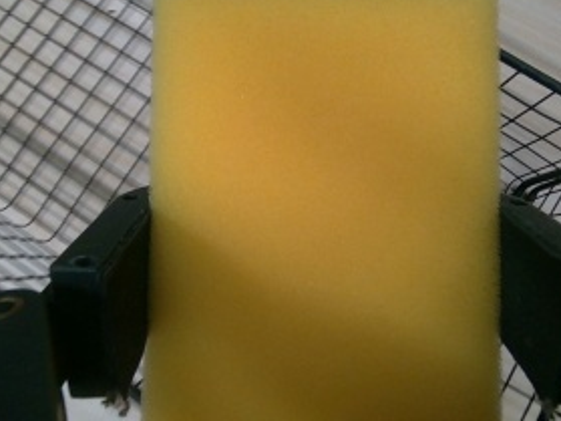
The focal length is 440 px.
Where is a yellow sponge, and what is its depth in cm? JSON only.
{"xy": [326, 200], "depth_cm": 8.0}
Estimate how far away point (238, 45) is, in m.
0.08
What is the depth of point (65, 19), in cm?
22.6
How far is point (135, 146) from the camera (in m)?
0.21
